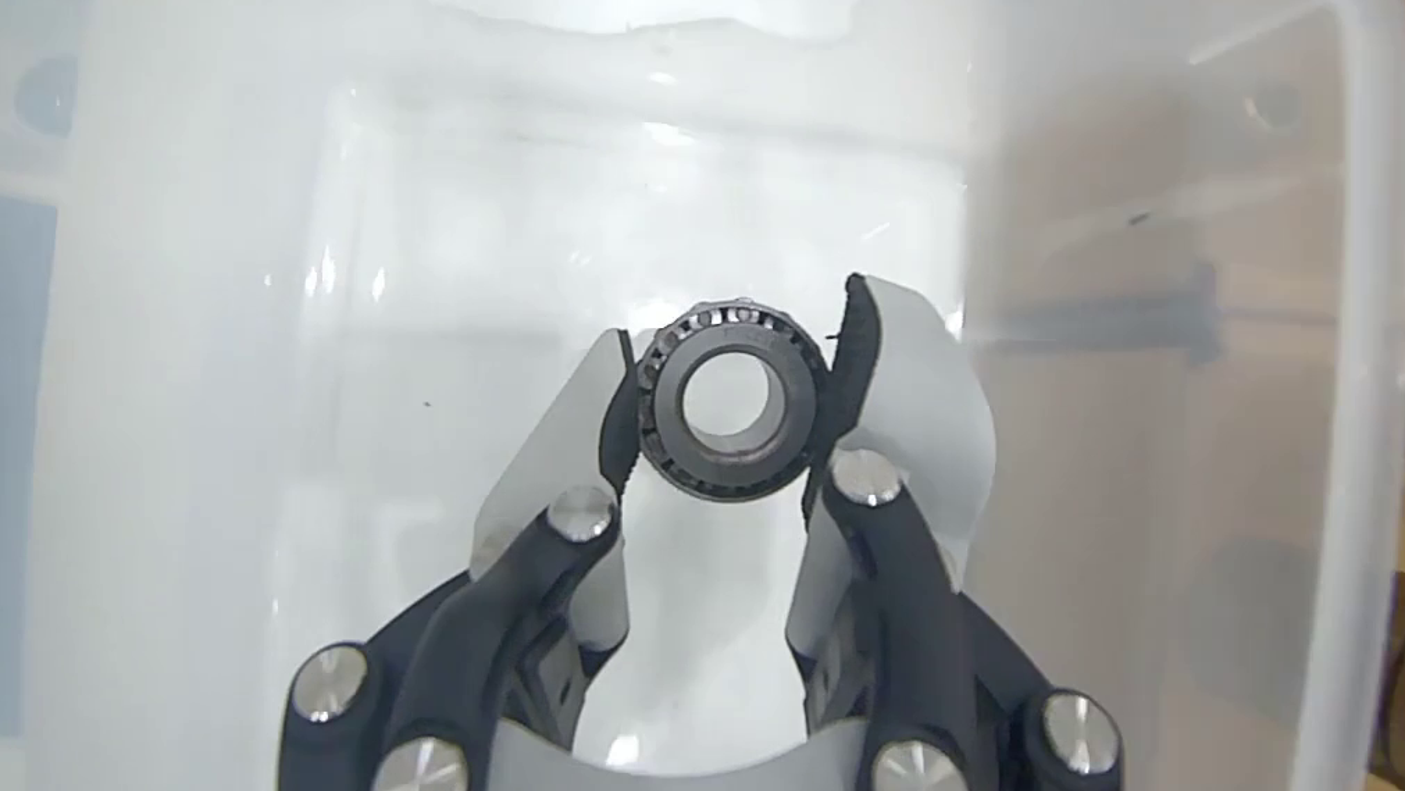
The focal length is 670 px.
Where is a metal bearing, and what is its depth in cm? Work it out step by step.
Location: (756, 460)
Opposite edges: (732, 300), (732, 499)
Span in the image = 499 - 300 = 199 px
Physical span ≈ 3.6 cm
Distance from the camera = focal length × physical span / span in the image = 670 × 3.6 / 199 = 12.1 cm
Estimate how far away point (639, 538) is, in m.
0.167
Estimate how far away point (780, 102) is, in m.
0.160
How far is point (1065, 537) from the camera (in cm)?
14.2
